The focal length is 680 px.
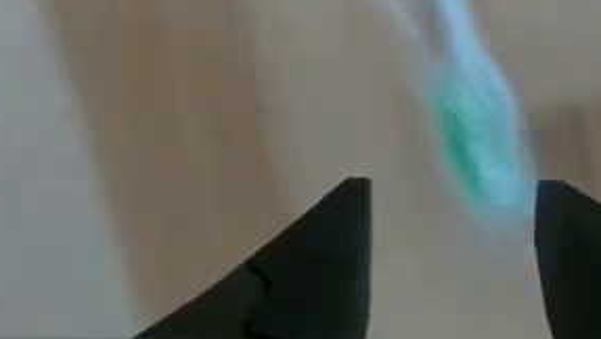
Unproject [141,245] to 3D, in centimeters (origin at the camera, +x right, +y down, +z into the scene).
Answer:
(-3.2, 1.5, 15.0)

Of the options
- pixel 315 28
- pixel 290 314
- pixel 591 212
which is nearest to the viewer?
pixel 290 314

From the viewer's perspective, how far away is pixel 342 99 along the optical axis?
13.9 centimetres

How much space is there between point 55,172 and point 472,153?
8.6cm

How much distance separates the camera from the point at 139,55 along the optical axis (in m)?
0.14

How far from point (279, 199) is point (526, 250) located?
0.05m

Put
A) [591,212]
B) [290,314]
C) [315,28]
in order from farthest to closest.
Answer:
[315,28] > [591,212] > [290,314]

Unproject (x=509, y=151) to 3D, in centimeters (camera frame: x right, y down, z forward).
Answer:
(4.4, -0.4, 13.9)

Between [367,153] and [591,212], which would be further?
[367,153]

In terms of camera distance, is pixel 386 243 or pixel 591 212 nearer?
pixel 591 212

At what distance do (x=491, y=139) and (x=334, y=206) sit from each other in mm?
57

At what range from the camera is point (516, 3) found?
0.13 meters

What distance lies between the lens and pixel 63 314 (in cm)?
15.6

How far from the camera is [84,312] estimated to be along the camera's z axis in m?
0.15

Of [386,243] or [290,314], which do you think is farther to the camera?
[386,243]

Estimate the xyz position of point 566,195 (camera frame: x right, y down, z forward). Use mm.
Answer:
(38, 4, 95)

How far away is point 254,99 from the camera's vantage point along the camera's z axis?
0.14m

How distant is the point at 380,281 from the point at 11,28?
91 millimetres

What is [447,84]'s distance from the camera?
0.14m

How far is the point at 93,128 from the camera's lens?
0.14m

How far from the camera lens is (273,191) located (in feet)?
0.48

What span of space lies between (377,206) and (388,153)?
0.038ft

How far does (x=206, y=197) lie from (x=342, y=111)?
34 mm
